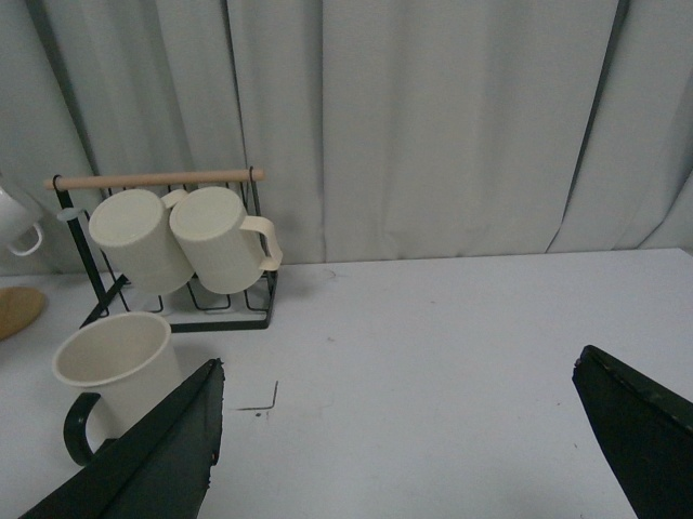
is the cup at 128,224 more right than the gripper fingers Nope.
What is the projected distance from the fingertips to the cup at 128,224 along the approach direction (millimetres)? 316 millimeters.
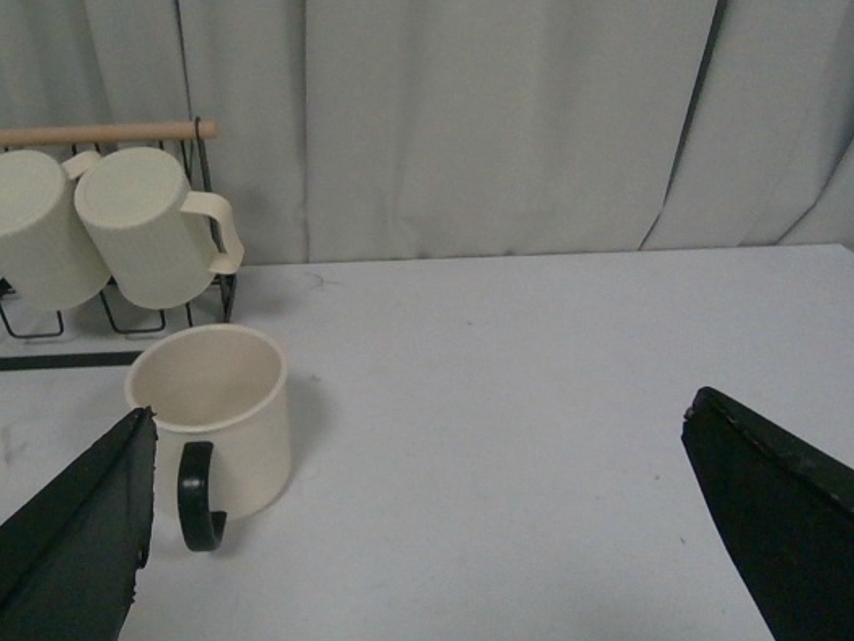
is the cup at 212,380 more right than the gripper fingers Nope.
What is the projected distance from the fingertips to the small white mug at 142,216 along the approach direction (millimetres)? 308 millimeters.
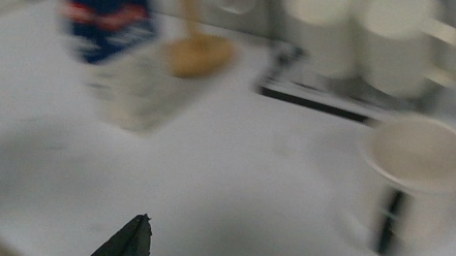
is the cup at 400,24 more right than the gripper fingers Yep.
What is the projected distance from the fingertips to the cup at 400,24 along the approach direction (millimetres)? 320 millimeters.
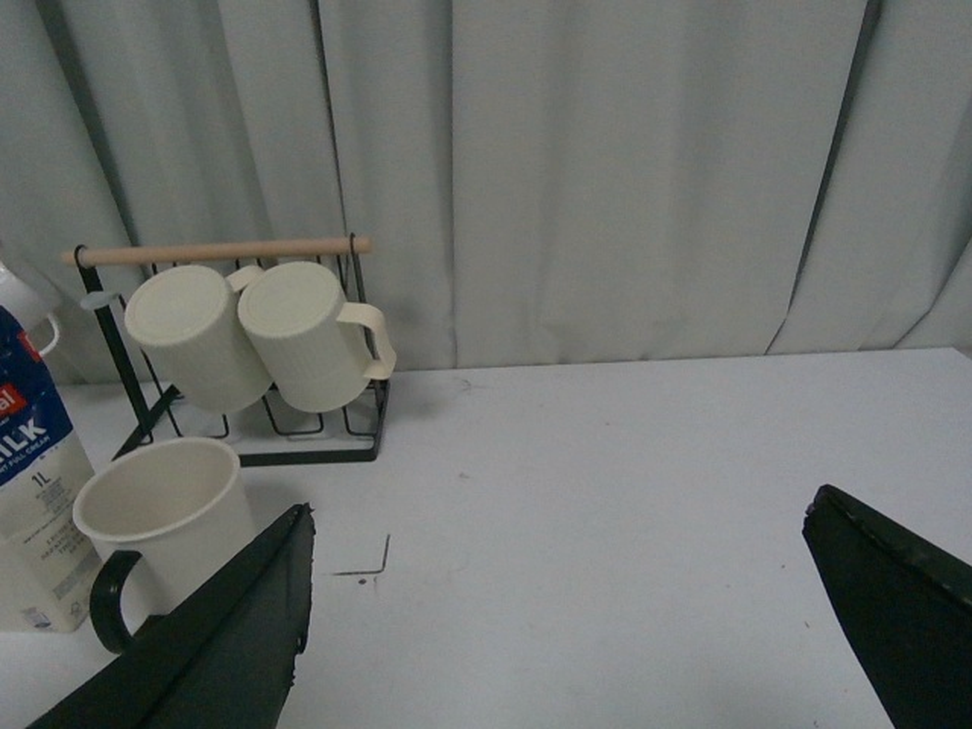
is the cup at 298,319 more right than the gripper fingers Nope.
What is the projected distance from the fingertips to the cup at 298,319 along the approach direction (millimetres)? 313 millimeters.
